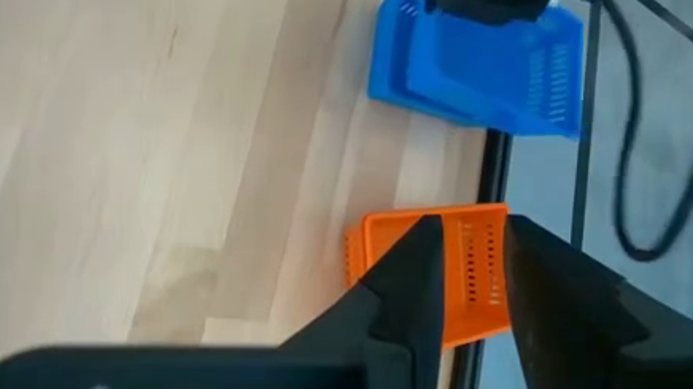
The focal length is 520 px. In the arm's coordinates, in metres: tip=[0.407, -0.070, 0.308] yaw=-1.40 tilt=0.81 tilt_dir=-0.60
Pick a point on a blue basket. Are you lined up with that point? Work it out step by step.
Blue basket: pixel (490, 77)
Where the gripper would land if lowered vertically: (162, 250)
Error right in the image ~ 0.278 m
Error up in the image ~ 0.175 m
Image right, in the arm's axes = (cos(yaw), sin(yaw)) = (cos(-1.40), sin(-1.40)) = (0.170, -0.985)
Image up, in the arm's axes = (-sin(yaw), cos(yaw)) = (0.985, 0.170)
Move = error right * image right + error up * image up = 0.278 * (0.170, -0.985) + 0.175 * (0.985, 0.170) = (0.220, -0.244) m
Target = tip + move = (0.407, -0.070) + (0.220, -0.244) = (0.627, -0.314) m
Distance to move = sqrt(0.220**2 + (-0.244)**2) = 0.329 m
Lined up (within 0.02 m)? 0.329 >= 0.02, so no
